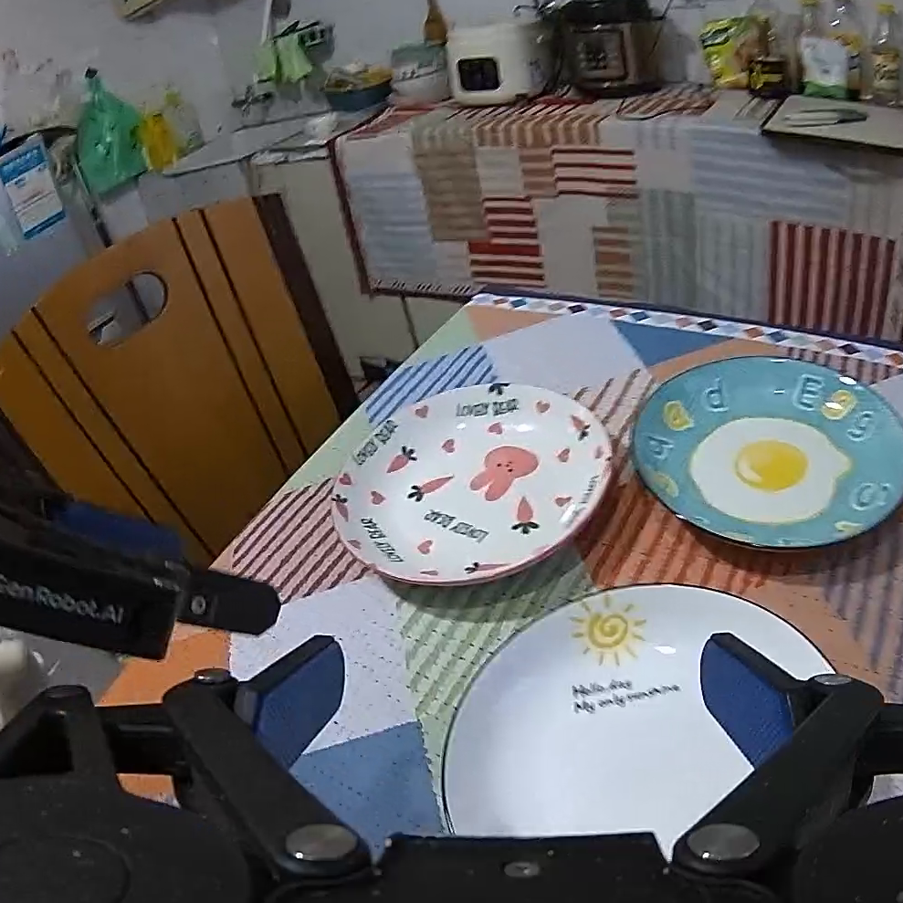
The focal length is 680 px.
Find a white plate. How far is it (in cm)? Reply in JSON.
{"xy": [466, 488], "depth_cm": 49.6}
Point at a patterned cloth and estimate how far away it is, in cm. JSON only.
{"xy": [664, 199], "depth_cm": 124.8}
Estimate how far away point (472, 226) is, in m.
1.51
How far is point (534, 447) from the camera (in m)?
0.51
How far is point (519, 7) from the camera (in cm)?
144.5
